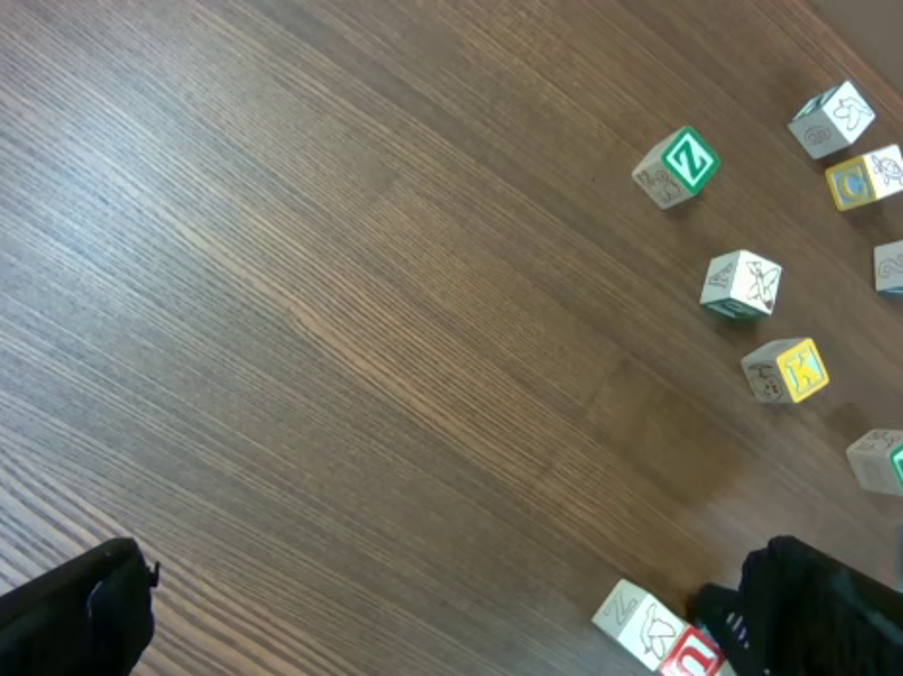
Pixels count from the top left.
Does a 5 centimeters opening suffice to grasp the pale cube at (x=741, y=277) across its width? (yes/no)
yes
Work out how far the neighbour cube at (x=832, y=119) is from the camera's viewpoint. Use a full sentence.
The neighbour cube at (x=832, y=119) is at a depth of 38.5 centimeters.
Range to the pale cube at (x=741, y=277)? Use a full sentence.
The estimated depth of the pale cube at (x=741, y=277) from the camera is 35.8 centimeters.
